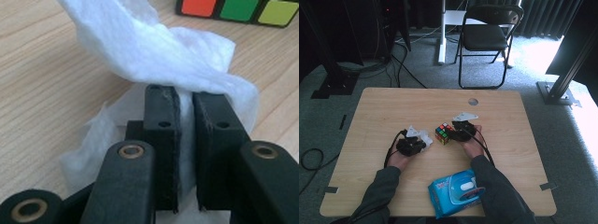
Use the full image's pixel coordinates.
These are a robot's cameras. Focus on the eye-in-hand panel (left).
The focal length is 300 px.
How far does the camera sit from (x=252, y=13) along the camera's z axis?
0.134 meters

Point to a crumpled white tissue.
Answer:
(150, 48)

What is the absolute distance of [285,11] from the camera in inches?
5.16

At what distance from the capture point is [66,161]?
98 mm

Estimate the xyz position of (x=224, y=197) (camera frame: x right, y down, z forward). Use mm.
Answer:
(19, 22, 78)

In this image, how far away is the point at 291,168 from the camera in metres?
0.062

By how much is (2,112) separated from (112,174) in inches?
2.83

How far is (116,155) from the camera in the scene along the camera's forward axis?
0.067 m

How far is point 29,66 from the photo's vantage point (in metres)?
0.123

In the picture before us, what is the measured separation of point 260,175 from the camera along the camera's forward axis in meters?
0.061

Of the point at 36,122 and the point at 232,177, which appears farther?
the point at 36,122

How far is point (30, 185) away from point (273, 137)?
92mm

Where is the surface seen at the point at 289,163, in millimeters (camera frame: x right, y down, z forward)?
(30, 11, 64)

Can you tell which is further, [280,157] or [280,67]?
[280,67]

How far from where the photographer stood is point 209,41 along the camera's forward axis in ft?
0.318

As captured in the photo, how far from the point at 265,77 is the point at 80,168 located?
8.8cm

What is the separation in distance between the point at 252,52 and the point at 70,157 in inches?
3.62

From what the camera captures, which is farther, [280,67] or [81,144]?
[280,67]
